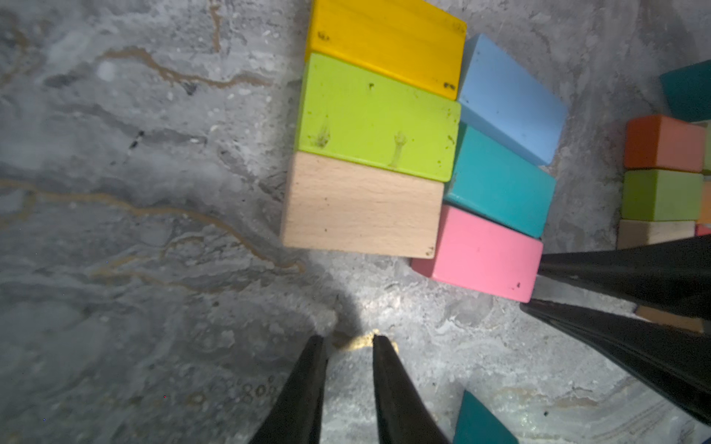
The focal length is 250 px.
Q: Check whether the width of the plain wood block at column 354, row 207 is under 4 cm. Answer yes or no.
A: yes
